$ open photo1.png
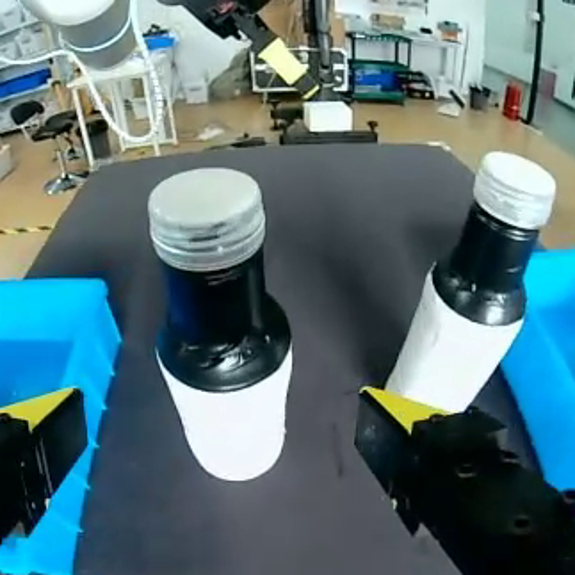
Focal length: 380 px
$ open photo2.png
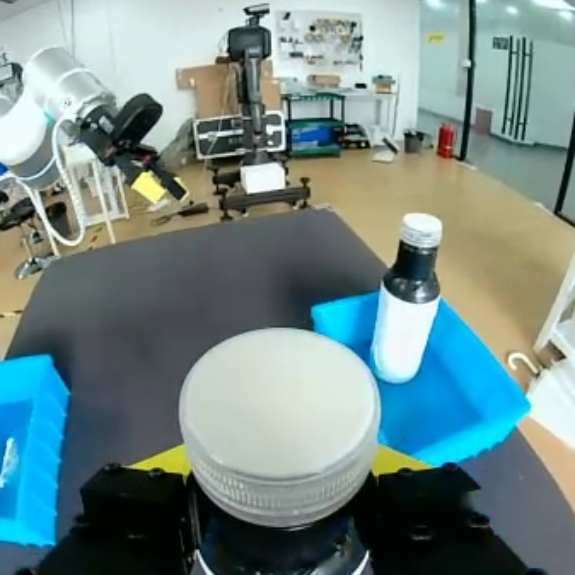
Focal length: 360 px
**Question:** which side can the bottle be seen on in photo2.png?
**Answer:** right

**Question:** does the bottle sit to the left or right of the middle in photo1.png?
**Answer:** right

